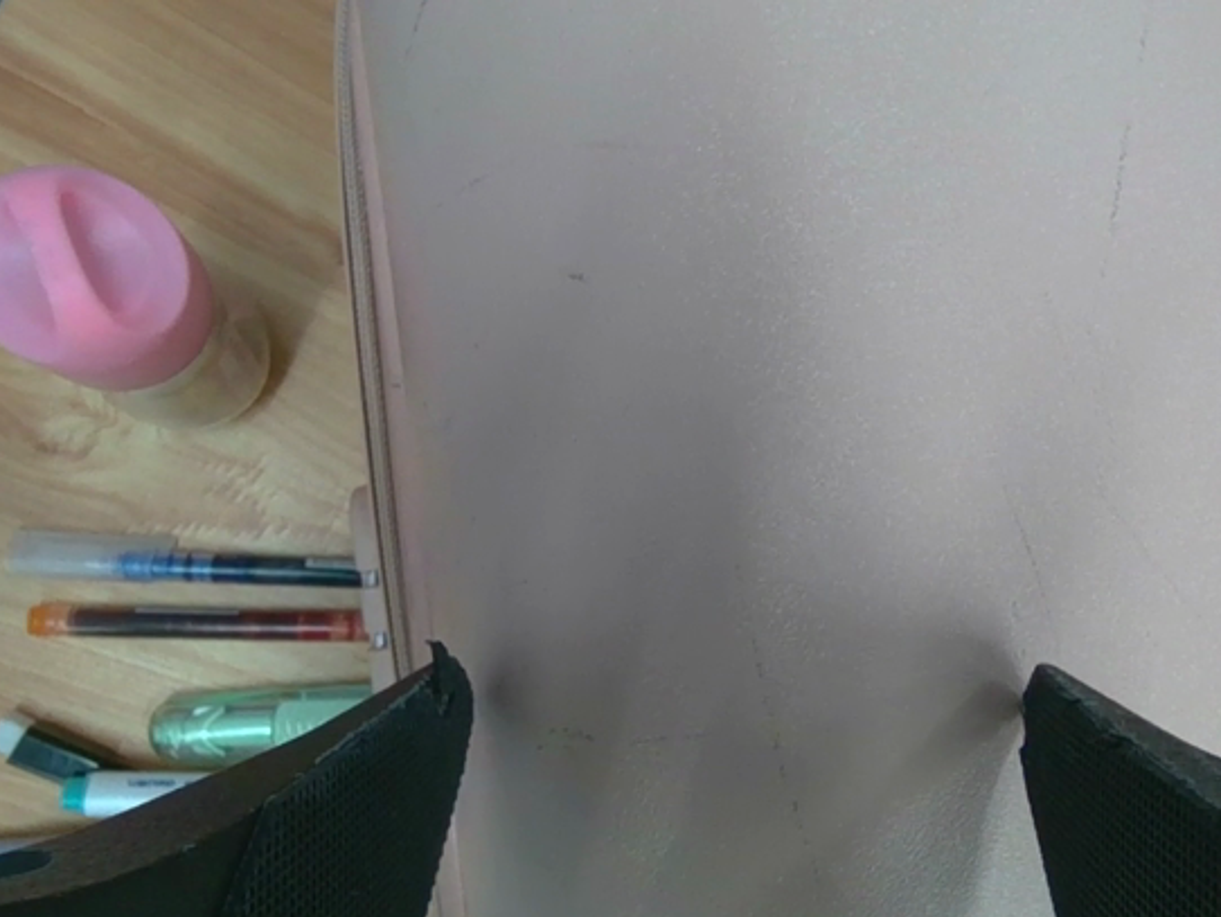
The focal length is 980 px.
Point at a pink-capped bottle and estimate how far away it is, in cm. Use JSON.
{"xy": [84, 287], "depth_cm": 18.5}
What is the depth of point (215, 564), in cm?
31.2
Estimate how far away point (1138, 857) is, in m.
0.102
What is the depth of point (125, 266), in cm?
19.4
